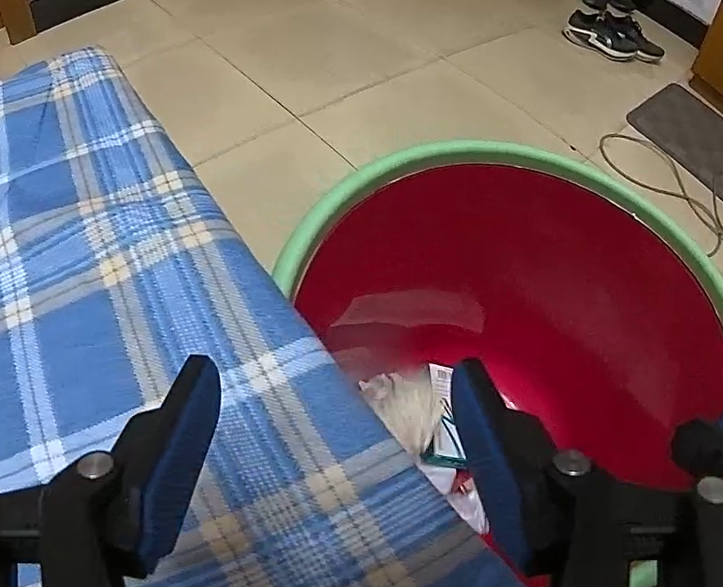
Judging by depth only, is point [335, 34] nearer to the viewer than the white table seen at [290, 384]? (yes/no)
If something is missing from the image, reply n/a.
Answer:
n/a
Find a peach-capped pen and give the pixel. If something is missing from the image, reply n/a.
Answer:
n/a
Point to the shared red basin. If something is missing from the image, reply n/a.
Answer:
[553, 268]
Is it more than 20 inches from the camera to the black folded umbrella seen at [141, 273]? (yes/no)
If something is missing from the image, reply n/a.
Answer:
n/a
